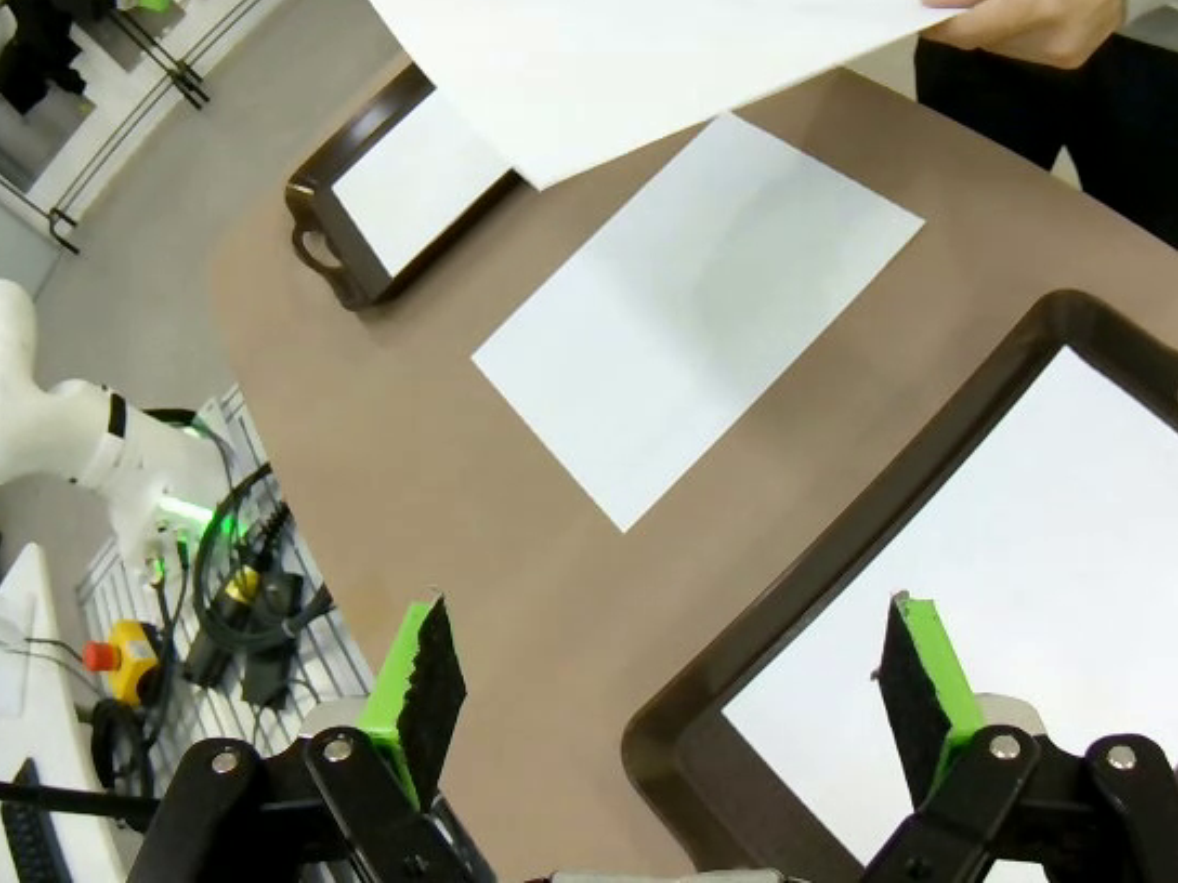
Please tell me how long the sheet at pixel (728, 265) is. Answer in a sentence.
The estimate for the length of the sheet at pixel (728, 265) is 29 centimetres.
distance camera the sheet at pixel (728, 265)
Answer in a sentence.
From where the picture was taken, the sheet at pixel (728, 265) is about 56 centimetres away.
